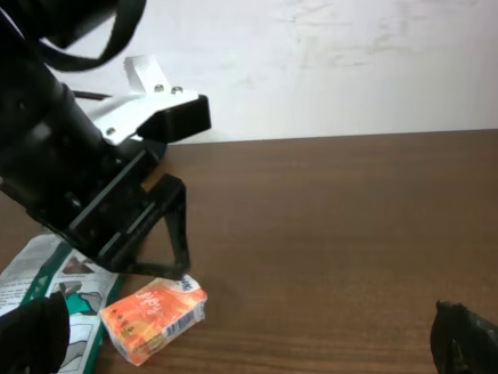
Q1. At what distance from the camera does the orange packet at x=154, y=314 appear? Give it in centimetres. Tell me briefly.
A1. The orange packet at x=154, y=314 has a depth from the camera of 28.6 centimetres.

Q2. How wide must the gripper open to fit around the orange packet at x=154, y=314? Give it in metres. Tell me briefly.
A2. Side to side, the width of the orange packet at x=154, y=314 is about 0.048 metres.

